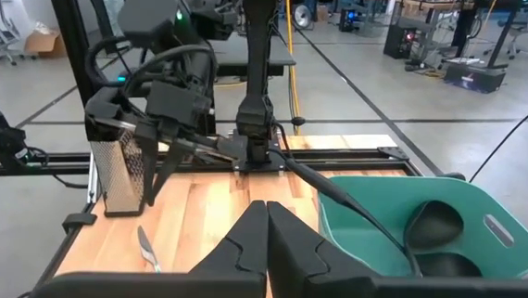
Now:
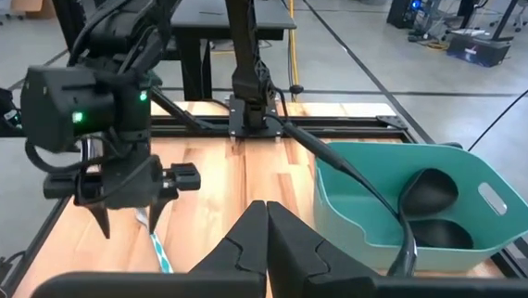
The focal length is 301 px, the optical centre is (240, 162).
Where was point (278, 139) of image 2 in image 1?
[281, 173]
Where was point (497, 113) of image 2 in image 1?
[500, 138]
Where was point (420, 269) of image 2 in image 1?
out of view
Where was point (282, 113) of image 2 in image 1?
[284, 147]
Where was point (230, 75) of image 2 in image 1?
[236, 106]
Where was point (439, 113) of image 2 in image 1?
[441, 140]
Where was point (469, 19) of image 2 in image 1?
[463, 48]
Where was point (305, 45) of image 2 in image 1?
[305, 76]
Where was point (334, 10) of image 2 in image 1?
[332, 43]
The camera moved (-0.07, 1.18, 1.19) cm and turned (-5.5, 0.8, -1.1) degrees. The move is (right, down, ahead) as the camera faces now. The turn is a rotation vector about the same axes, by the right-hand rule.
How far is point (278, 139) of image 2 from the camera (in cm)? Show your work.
In image 1: (281, 173)
Lens distortion: small
With the camera's turn undone = (281, 173) rotated by (5.5, -0.8, 1.1) degrees = (277, 145)
Disparity in y = 145 − 139 = 6 px, too small to triangulate
Estimated depth ≈ 72.0 cm
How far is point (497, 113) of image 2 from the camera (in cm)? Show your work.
In image 1: (500, 138)
Lens distortion: small
With the camera's turn undone = (500, 138) rotated by (5.5, -0.8, 1.1) degrees = (496, 114)
Disparity in x = 496 − 497 = -1 px, too small to triangulate
Estimated depth ≈ 265.7 cm
